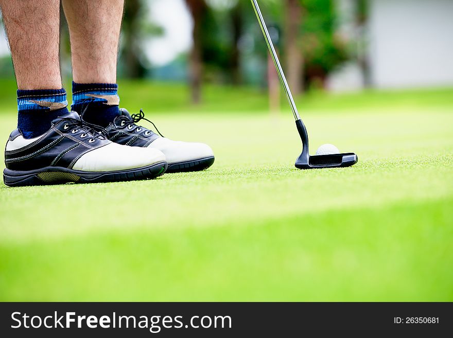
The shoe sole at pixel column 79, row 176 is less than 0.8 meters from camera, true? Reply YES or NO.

NO

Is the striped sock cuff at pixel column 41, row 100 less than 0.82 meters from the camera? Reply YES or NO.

NO

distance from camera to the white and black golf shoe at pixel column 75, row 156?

1.45 meters

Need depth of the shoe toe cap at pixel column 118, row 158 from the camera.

1.44 meters

